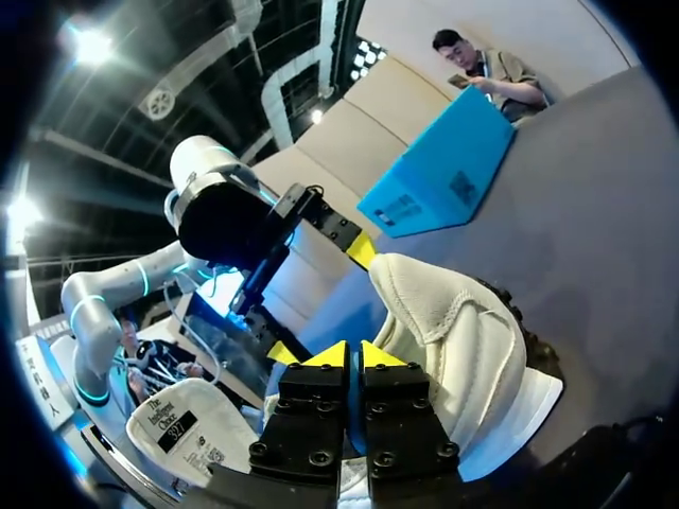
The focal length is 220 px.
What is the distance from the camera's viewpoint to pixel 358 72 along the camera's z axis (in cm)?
381.8

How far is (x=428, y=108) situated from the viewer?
2.006 m

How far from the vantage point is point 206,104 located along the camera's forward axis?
258.4 centimetres

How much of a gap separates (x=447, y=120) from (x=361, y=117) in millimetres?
2302

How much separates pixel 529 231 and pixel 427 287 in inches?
7.15

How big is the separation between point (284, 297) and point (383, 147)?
73.45 inches

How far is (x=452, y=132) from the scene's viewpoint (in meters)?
0.296

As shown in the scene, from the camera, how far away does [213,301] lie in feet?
5.427

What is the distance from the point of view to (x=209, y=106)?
8.816ft

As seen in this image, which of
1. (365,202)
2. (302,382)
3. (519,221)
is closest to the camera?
(302,382)

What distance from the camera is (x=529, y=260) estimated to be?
0.513 ft

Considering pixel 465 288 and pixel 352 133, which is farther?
pixel 352 133

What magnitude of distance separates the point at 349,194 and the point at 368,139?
0.687 metres

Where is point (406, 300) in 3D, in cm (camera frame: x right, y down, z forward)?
(1.9, 1.5, 8.0)

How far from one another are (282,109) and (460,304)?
5.546 meters

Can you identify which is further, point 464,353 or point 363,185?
point 363,185

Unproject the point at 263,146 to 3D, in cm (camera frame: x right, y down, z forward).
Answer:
(-215.6, -271.3, 451.0)

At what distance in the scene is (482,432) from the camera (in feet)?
0.214

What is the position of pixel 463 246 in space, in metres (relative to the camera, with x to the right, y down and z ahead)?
(0.149, -0.020, 0.282)

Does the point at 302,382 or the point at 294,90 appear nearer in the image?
the point at 302,382

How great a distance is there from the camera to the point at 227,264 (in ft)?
0.572

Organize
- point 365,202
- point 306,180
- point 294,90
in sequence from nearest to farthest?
point 365,202 < point 306,180 < point 294,90

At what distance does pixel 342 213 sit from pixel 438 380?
2086 mm
